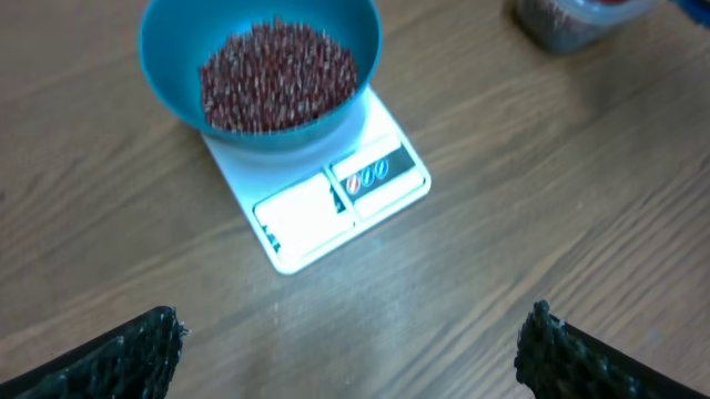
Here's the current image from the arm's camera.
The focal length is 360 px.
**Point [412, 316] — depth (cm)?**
29.3 cm

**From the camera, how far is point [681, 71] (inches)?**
15.2 in

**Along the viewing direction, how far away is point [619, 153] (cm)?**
35.0 cm

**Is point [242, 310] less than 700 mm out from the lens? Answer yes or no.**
yes

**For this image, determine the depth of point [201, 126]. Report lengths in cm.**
22.4 cm

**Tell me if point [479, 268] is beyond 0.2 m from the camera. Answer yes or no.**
yes

